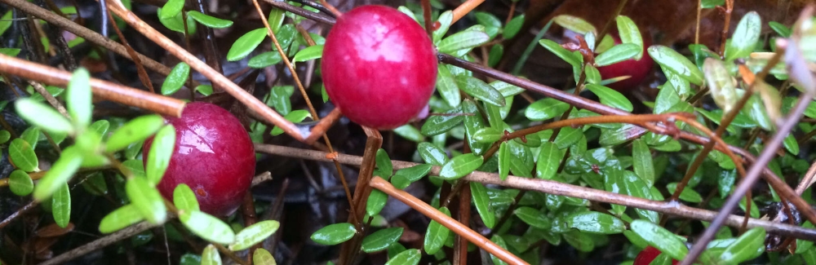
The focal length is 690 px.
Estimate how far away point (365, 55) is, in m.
0.087
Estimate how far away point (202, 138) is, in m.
0.111
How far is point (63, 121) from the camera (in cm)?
8.0
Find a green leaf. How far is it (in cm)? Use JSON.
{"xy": [79, 98], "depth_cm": 8.1}
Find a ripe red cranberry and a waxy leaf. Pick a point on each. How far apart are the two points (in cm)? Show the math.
Ripe red cranberry: pixel (378, 67), depth: about 8.6 cm
Waxy leaf: pixel (160, 154), depth: about 8.7 cm
Gap across the image: about 3.0 cm
Depth gap = 8.7 - 8.6 = 0.1 cm
Total distance = sqrt(gap across the image^2 + depth gap^2) = sqrt(3.0^2 + 0.1^2) = 3.0 cm
